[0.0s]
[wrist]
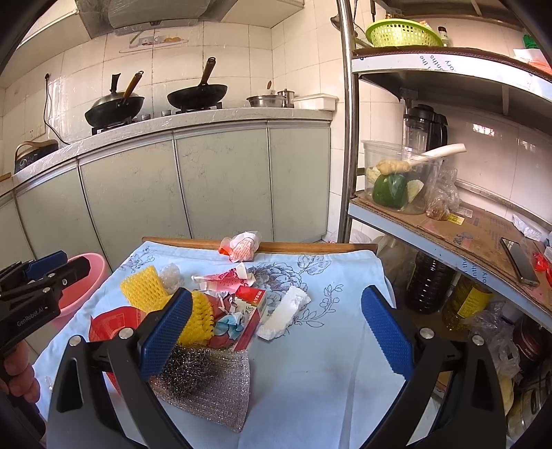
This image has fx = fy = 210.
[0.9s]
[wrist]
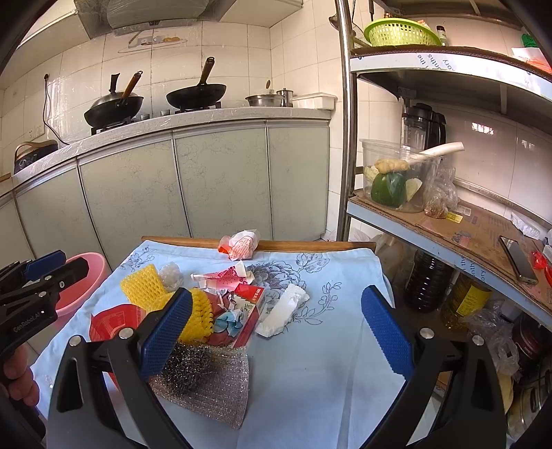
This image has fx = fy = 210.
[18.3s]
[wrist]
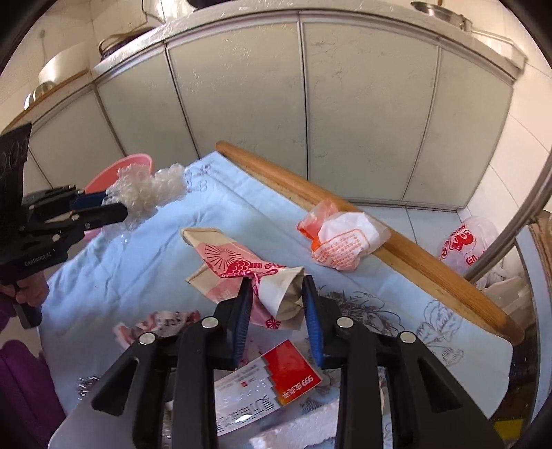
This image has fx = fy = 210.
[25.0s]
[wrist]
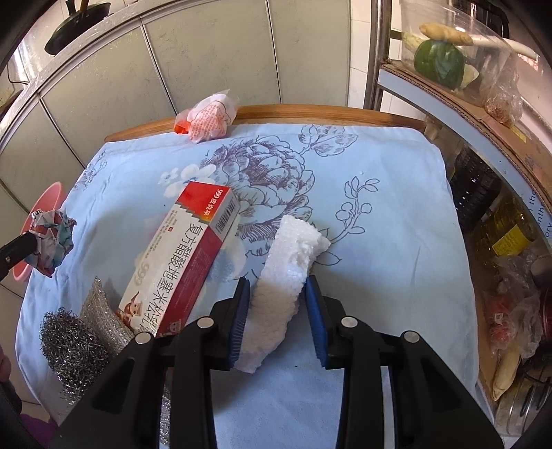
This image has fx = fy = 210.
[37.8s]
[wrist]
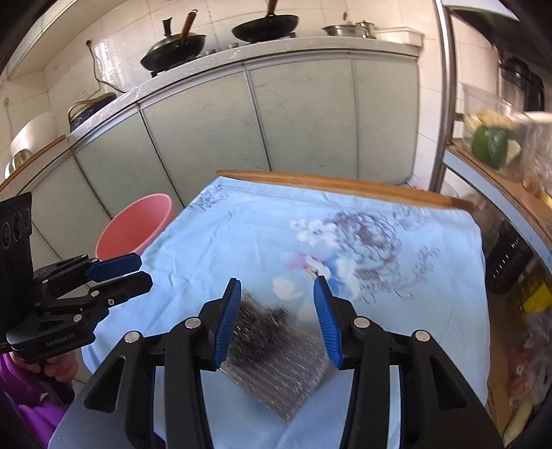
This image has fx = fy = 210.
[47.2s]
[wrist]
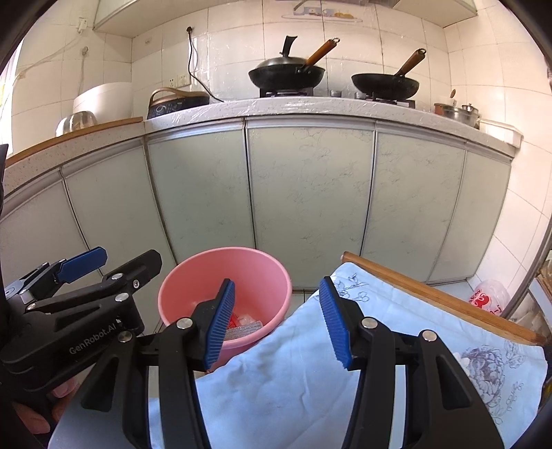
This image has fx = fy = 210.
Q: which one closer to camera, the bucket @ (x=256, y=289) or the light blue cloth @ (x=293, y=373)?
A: The light blue cloth
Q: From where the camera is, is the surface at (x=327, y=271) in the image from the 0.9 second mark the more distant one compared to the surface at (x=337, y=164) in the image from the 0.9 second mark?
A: No
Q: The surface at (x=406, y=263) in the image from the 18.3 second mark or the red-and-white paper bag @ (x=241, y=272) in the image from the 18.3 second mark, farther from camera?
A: The surface at (x=406, y=263) in the image from the 18.3 second mark
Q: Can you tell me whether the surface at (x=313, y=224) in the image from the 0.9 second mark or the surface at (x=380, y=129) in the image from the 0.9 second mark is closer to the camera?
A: The surface at (x=380, y=129) in the image from the 0.9 second mark
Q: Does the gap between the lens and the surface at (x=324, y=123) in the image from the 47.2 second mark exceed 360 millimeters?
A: Yes
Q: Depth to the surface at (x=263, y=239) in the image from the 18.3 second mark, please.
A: 213 millimeters
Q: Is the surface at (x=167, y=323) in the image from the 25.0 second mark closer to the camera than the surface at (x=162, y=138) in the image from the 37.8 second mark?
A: Yes
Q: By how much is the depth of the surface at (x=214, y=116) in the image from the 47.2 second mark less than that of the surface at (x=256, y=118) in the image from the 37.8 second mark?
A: 127 millimeters
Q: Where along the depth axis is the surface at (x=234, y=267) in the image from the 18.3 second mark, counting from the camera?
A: 126 millimeters
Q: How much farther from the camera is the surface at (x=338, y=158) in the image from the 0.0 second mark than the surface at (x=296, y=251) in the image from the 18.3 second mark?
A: 858 millimeters
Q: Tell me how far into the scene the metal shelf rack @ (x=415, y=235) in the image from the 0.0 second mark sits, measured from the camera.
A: 402 millimeters
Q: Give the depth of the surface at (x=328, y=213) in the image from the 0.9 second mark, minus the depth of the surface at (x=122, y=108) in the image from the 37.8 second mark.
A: 729 millimeters
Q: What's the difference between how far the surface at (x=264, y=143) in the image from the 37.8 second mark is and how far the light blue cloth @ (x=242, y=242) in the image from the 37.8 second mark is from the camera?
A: 454 millimeters
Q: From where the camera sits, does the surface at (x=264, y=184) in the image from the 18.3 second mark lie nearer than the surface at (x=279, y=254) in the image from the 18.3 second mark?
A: No
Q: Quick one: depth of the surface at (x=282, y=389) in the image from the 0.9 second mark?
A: 174 millimeters
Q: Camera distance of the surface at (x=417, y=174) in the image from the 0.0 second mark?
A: 427 millimeters
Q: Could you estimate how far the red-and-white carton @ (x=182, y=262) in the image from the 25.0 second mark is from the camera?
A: 120 millimeters
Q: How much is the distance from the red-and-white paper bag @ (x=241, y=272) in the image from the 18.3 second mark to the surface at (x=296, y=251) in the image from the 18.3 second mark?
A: 87 millimeters
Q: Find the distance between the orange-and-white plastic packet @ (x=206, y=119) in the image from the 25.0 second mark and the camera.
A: 185 millimeters
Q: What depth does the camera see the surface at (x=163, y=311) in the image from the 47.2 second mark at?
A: 277 millimeters
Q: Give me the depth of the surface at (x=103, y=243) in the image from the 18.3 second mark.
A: 231 millimeters
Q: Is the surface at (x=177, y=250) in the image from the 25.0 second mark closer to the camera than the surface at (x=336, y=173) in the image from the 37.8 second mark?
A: Yes
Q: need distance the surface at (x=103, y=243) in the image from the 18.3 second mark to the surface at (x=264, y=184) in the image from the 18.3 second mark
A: 249 millimeters
